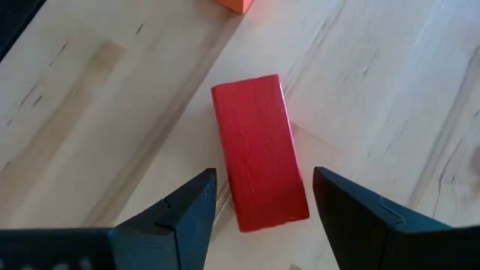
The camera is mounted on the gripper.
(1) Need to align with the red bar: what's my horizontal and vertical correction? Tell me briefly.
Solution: Roughly 0.005 m left and 0.016 m up.
